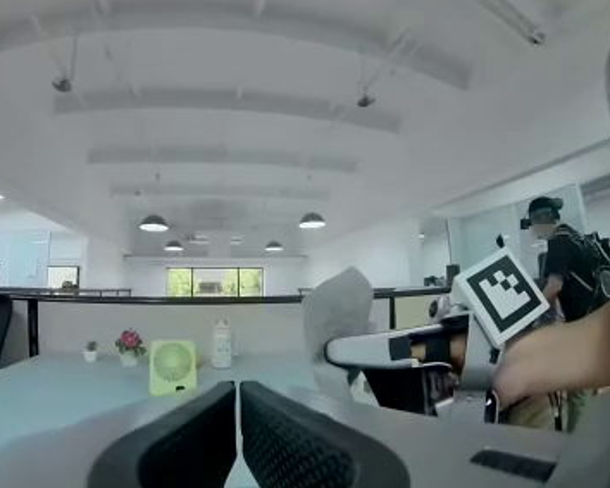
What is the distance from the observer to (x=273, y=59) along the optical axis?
2.834m

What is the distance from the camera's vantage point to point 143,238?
5877 millimetres

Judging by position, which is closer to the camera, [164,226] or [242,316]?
[242,316]

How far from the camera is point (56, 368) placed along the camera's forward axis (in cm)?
58.8

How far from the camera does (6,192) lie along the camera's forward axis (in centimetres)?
177.9

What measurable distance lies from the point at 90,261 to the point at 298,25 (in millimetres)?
5317

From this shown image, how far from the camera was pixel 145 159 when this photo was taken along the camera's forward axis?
4026 mm

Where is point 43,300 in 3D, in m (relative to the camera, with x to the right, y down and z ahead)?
(-1.138, 0.252, 0.767)

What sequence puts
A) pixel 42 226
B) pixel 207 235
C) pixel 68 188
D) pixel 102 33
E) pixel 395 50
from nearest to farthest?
pixel 102 33 < pixel 395 50 < pixel 68 188 < pixel 42 226 < pixel 207 235

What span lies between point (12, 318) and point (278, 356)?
1.259m

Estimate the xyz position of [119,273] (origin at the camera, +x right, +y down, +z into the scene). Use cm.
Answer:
(-462.7, 72.8, 544.2)

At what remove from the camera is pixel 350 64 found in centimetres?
302.7

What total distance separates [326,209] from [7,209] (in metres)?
7.298

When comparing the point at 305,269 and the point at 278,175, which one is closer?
the point at 278,175

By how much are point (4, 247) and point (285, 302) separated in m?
5.936

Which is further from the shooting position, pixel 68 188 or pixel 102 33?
pixel 68 188

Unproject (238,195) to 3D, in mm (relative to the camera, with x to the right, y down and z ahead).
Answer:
(-1455, -1105, 5682)

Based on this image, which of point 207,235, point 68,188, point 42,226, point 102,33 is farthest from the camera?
point 207,235

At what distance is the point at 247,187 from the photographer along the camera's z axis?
5.756m

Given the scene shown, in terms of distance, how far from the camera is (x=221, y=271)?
6.447 meters

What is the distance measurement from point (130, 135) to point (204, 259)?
3.632 metres

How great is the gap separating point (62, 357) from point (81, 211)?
4.242 meters

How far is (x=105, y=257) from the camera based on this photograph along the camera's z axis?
473.4 centimetres
